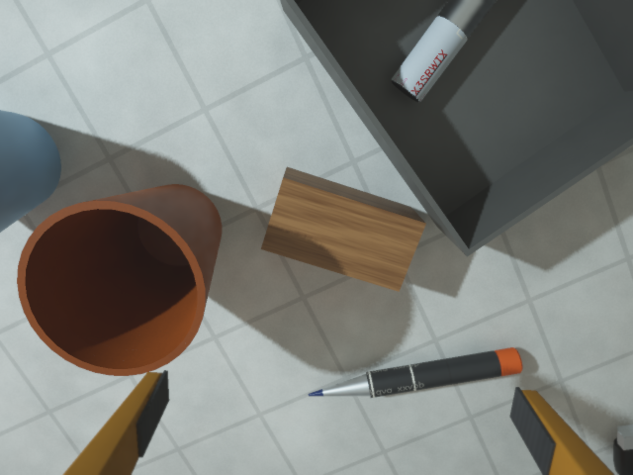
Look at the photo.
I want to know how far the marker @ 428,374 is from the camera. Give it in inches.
Around 11.2 in
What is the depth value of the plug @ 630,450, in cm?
Around 30.2 cm
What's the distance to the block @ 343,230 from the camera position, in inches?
Around 9.3 in
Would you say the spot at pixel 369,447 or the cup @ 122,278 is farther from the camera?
The spot at pixel 369,447
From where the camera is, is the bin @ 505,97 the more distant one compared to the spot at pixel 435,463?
No
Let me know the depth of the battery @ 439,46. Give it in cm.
Around 23.1 cm
